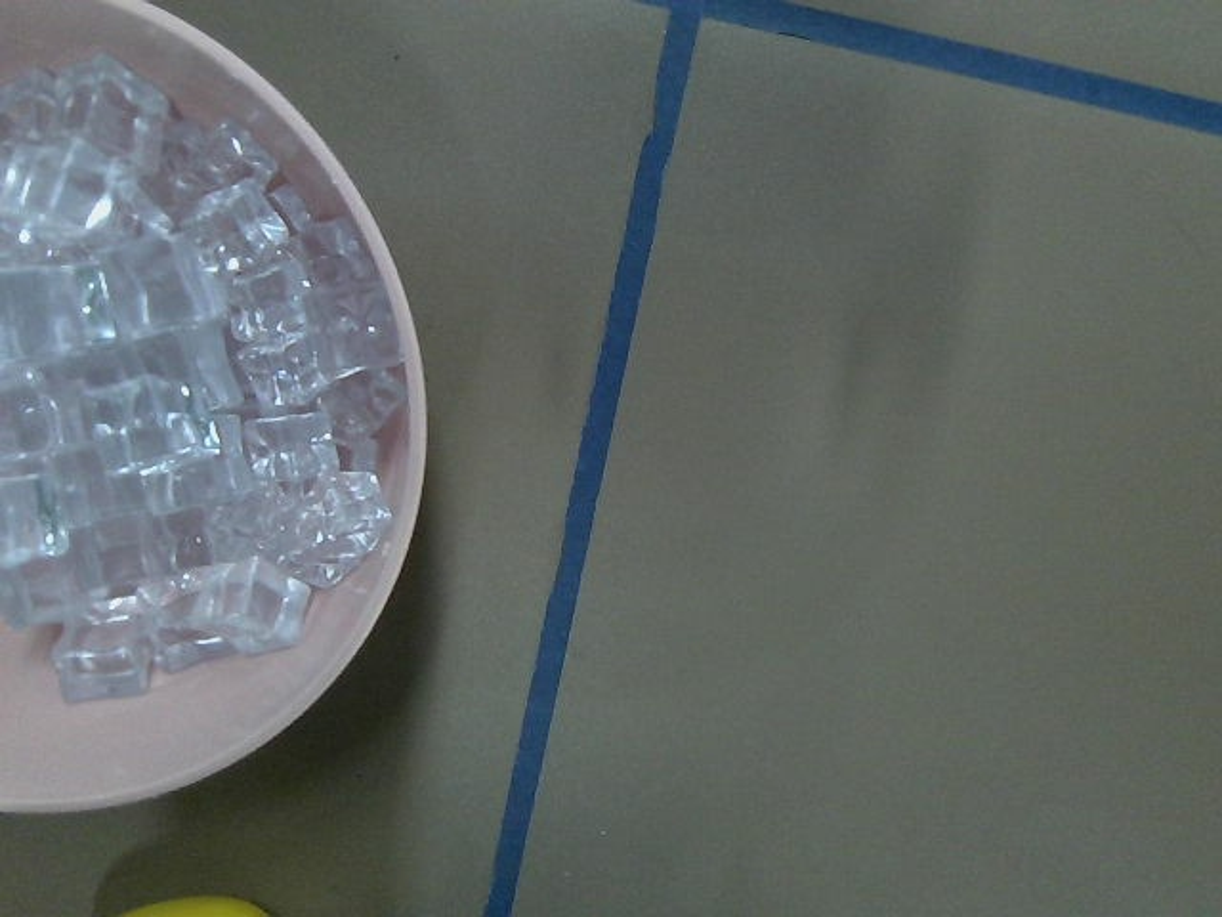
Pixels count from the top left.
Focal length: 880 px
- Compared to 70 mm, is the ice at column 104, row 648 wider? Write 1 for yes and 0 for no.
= 0
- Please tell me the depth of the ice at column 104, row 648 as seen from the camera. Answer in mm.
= 264
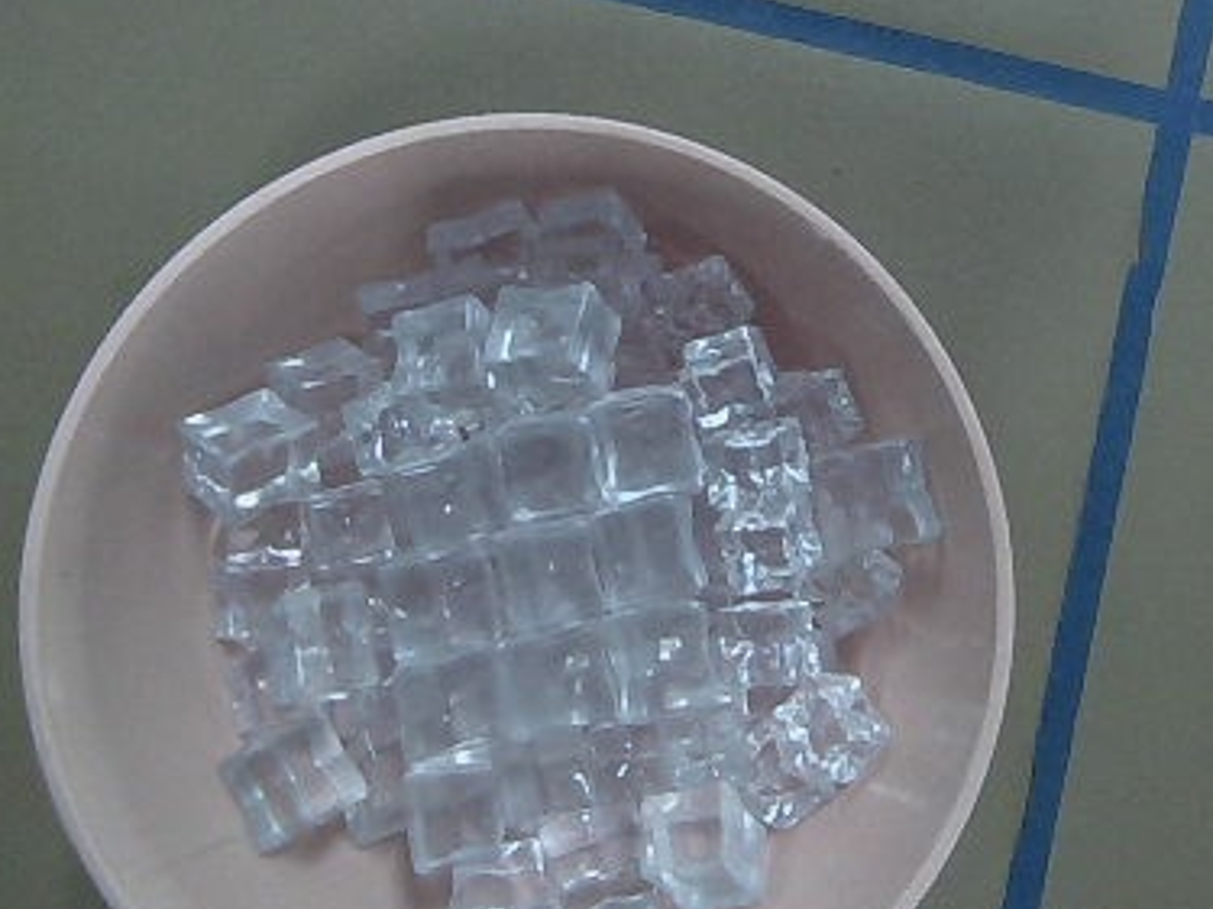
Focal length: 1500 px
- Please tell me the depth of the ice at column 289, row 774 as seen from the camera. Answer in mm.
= 349
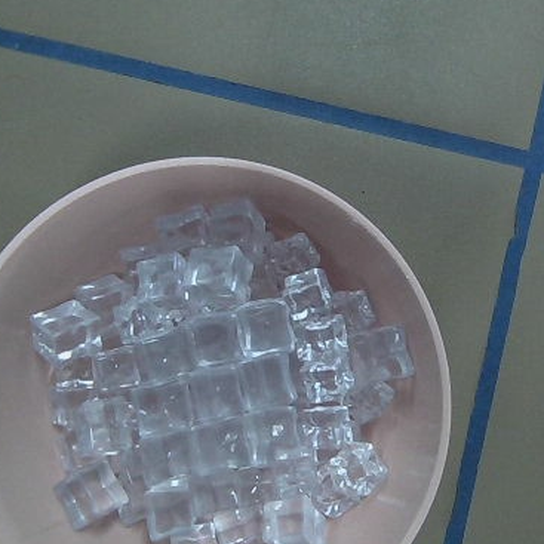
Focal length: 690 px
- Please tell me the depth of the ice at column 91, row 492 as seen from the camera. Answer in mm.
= 323
